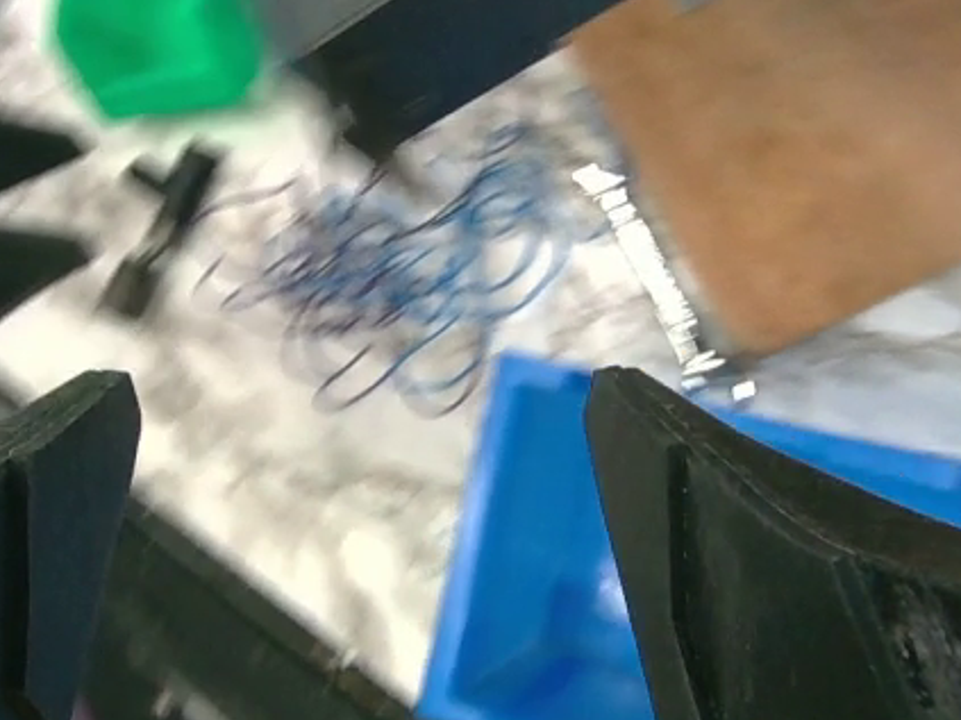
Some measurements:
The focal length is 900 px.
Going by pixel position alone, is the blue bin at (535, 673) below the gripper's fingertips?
Yes.
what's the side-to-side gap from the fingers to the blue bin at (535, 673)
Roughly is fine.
Right: 7 cm.
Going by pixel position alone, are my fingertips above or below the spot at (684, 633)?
Above.
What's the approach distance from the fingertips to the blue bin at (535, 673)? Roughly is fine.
3 cm.
